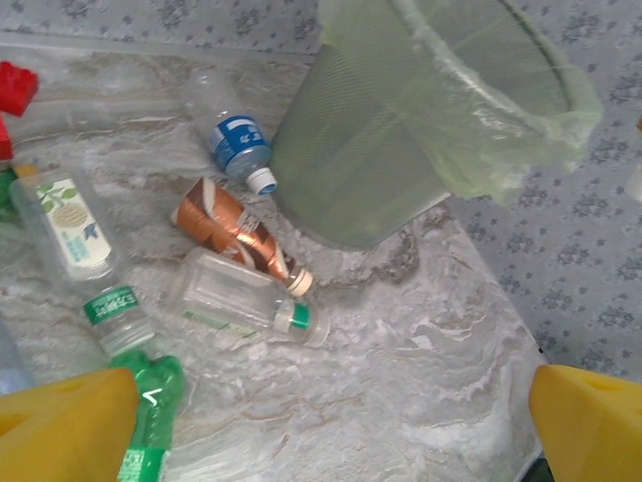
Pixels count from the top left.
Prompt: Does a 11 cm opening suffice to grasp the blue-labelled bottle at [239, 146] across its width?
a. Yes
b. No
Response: a

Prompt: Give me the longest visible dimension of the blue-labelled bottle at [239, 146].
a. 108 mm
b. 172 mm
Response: b

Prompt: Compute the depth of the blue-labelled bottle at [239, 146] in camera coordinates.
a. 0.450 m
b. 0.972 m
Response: a

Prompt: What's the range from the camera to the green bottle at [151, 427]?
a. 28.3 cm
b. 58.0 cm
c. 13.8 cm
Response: a

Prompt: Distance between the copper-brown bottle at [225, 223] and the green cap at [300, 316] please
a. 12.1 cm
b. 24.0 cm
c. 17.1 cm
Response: a

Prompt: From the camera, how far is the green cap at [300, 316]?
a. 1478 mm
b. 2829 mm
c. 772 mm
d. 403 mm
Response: d

